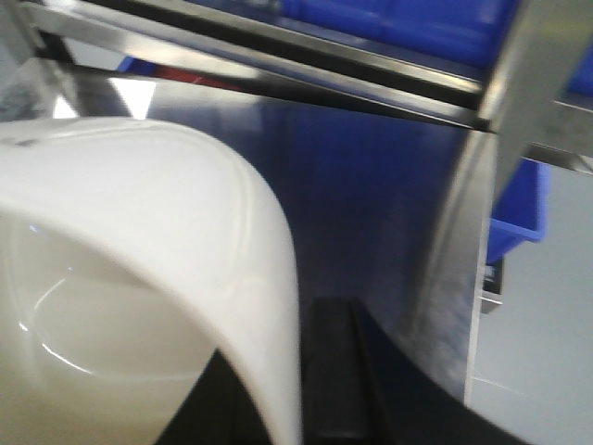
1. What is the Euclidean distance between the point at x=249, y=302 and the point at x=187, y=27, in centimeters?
50.4 centimeters
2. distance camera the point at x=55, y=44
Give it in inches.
23.0 inches
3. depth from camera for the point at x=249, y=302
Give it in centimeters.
8.9 centimeters
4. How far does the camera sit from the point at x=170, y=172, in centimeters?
10.5 centimeters
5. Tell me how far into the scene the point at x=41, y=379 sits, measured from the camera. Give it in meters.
0.168 meters
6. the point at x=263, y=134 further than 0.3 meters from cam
yes
